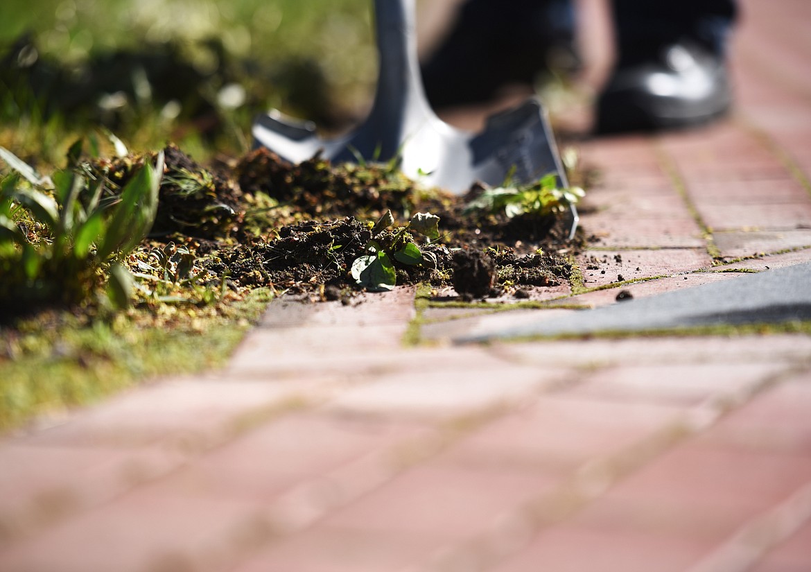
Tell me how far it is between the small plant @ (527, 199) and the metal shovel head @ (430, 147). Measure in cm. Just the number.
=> 16.8
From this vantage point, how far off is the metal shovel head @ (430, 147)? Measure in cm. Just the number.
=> 106.9
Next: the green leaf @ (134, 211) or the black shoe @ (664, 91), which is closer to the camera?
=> green leaf
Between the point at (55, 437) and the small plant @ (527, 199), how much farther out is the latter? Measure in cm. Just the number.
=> 26.0
